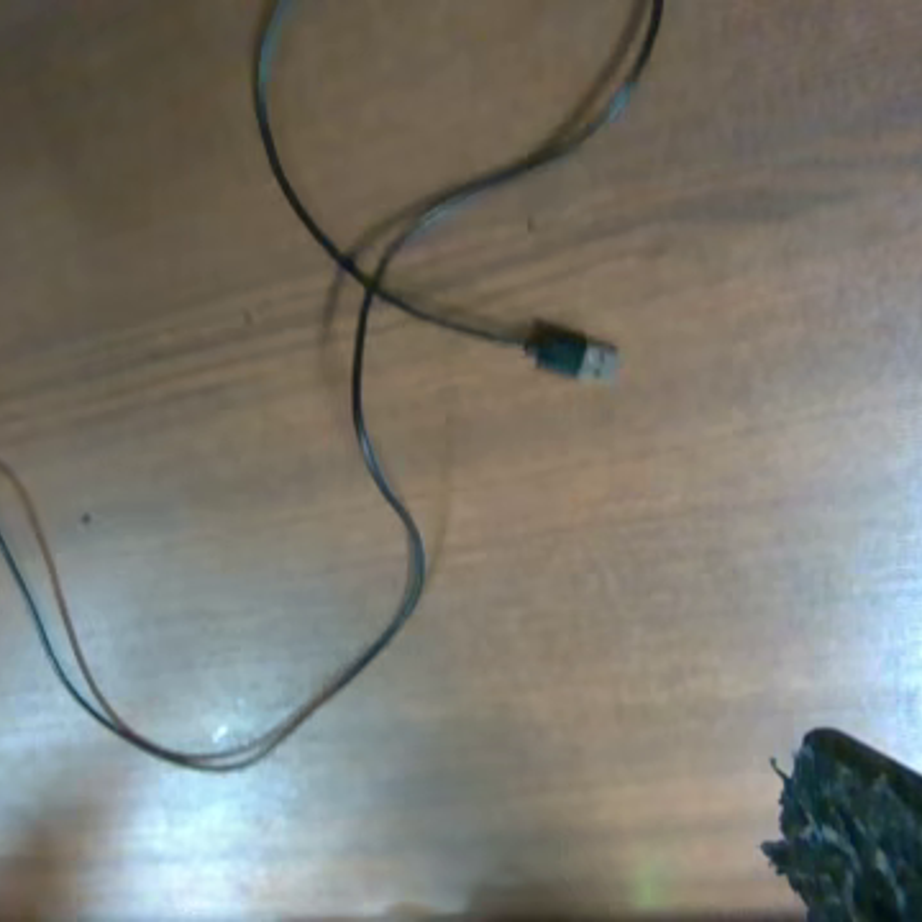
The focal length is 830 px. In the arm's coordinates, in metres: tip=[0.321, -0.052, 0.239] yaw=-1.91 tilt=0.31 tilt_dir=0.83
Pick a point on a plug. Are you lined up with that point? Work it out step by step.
Plug: pixel (577, 357)
Spot straight below the gripper: (581, 365)
Offset right in the picture ≈ -0.001 m
Offset up in the picture ≈ 0.004 m
Picture right, in the arm's axes = (cos(yaw), sin(yaw)) = (cos(-1.91), sin(-1.91)) = (-0.333, -0.943)
Picture up, in the arm's axes = (-sin(yaw), cos(yaw)) = (0.943, -0.333)
Move = offset right × picture right + offset up × picture up = -0.001 × (-0.333, -0.943) + 0.004 × (0.943, -0.333) = (0.004, 0.000) m
Goal = tip + move = (0.321, -0.052) + (0.004, 0.000) = (0.325, -0.052) m
Distance to move = √(0.004² + 0.000²) = 0.004 m
Lined up (within 0.02 m)? 0.004 < 0.02, so yes
